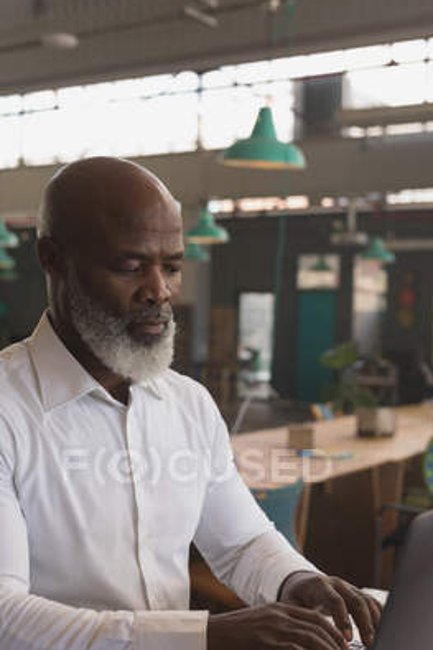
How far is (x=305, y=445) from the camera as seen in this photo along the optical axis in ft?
18.5

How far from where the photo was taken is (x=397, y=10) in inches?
255

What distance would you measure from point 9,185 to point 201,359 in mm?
5850

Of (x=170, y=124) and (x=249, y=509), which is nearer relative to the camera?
(x=249, y=509)

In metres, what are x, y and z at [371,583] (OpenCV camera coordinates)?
(0.91, 1.52, 5.45)

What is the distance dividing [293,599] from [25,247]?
1892 cm

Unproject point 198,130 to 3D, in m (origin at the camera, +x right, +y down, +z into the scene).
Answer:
(-0.26, -2.74, 13.36)

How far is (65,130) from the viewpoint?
46.4 feet

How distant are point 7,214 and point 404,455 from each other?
35.6 ft

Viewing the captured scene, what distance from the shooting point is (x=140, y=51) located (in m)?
7.96

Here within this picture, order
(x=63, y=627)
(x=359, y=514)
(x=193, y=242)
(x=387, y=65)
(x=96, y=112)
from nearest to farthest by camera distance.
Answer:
(x=63, y=627) → (x=359, y=514) → (x=387, y=65) → (x=193, y=242) → (x=96, y=112)

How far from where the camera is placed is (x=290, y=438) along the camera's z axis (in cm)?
569

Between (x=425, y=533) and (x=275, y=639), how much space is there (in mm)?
315

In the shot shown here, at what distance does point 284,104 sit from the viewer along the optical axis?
13.3 metres

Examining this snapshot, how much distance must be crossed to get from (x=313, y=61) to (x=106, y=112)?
365cm

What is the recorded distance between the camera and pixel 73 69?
8.44 m

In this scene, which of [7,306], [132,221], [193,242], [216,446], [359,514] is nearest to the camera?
[132,221]

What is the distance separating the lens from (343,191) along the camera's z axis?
12.5 meters

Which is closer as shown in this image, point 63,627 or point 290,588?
point 63,627

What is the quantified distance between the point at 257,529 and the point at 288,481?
2.70 m

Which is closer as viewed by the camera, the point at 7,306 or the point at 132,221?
the point at 132,221

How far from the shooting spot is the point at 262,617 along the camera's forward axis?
4.14ft

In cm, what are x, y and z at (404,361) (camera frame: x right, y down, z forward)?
(295, 57, 1479)
